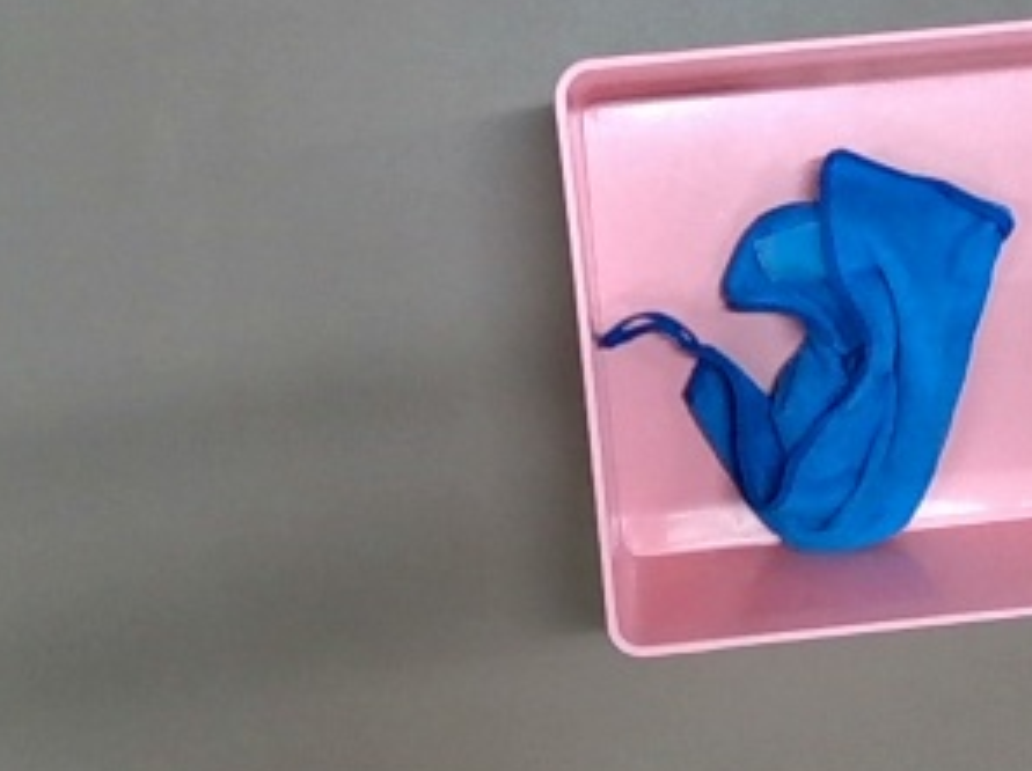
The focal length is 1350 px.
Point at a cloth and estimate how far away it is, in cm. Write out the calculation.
Position in the image: (880, 262)
Edge pixels: (722, 459), (998, 206)
Span in the image = √((998 - 722)² + (459 - 206)²) = 374 px
Physical span ≈ 17.2 cm
Depth = focal length × physical span / span in the image = 1350 × 17.2 / 374 = 62.1 cm
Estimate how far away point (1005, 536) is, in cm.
63.5
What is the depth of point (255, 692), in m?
0.663
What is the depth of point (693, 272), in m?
0.629
